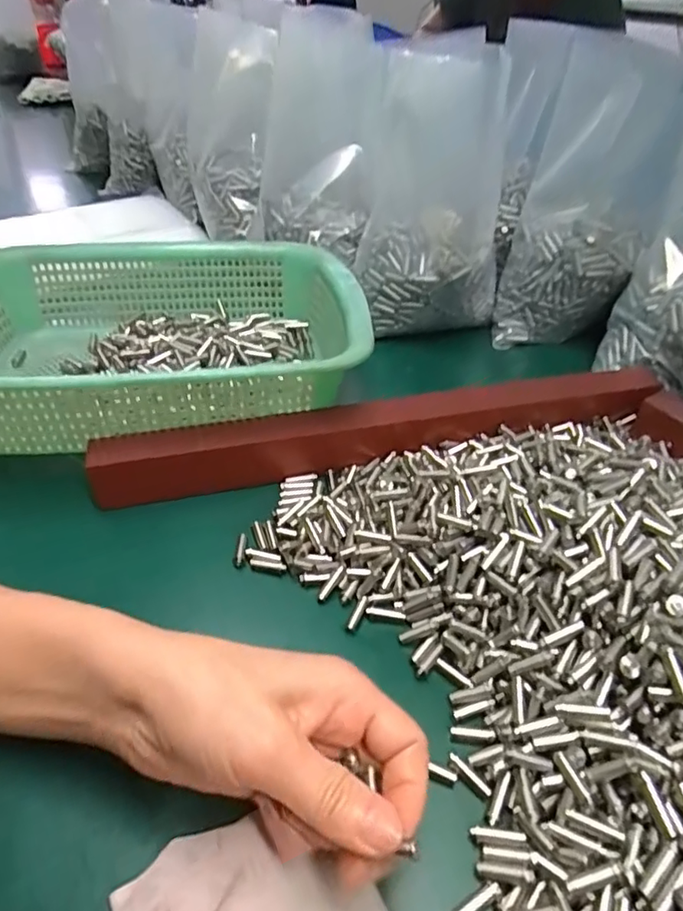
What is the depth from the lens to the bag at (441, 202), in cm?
49.9
